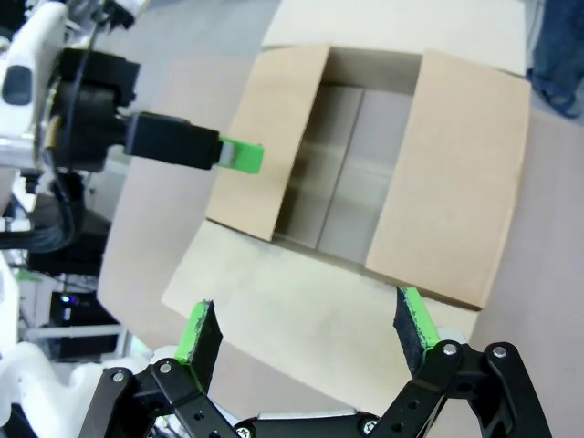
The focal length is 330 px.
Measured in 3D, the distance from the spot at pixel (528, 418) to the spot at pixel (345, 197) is 39.8 centimeters.
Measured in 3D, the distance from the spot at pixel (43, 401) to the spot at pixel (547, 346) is 78.3 centimeters.
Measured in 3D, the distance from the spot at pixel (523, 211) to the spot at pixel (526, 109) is 14.4 centimeters.
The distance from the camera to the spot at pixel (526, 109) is 25.8 centimeters.
